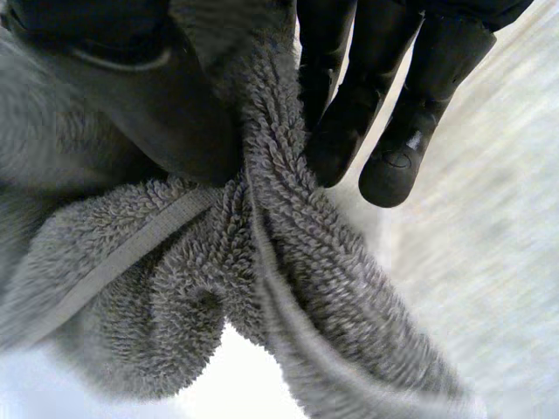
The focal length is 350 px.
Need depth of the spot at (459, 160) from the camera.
58.7 cm
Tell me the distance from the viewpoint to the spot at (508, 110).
56.6 cm
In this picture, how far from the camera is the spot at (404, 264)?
59.1 cm
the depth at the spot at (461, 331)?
53.9 cm
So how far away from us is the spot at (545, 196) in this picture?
53.0 cm
